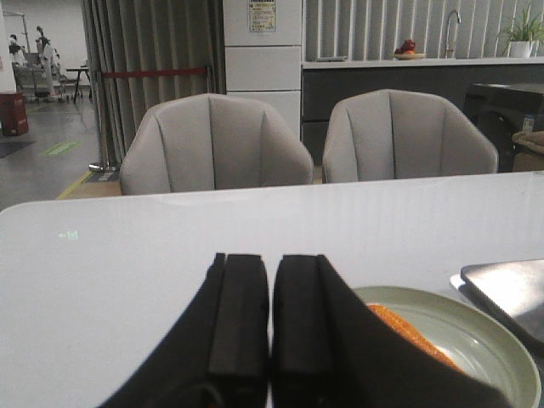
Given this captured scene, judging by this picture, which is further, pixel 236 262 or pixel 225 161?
pixel 225 161

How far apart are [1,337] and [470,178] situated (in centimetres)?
89.6

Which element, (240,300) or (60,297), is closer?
(240,300)

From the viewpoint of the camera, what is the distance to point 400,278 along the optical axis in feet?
1.729

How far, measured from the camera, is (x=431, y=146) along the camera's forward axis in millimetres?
1204

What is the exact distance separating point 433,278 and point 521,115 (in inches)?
68.26

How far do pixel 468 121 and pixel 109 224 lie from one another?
973 mm

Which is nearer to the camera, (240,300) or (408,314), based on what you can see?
(240,300)

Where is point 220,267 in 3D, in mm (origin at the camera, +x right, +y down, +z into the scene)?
(-13, 21, 104)

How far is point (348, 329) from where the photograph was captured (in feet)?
0.260

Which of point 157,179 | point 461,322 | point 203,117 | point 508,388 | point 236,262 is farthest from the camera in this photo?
point 203,117

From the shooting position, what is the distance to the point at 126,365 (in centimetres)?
39.2

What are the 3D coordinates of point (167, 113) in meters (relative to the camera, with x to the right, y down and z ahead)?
(-0.278, -0.190, 1.108)

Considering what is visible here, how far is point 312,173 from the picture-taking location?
108.8cm

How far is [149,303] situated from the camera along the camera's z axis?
1.602 feet

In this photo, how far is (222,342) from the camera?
78mm

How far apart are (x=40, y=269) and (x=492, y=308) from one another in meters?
0.554

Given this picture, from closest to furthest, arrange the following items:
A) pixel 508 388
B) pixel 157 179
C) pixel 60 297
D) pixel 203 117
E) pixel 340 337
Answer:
pixel 340 337 < pixel 508 388 < pixel 60 297 < pixel 157 179 < pixel 203 117

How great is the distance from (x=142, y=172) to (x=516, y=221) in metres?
0.794

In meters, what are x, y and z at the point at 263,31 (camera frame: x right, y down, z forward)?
(-0.071, -1.129, 3.083)

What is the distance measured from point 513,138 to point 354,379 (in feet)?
6.746

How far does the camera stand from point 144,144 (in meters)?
1.045

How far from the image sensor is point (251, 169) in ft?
3.748
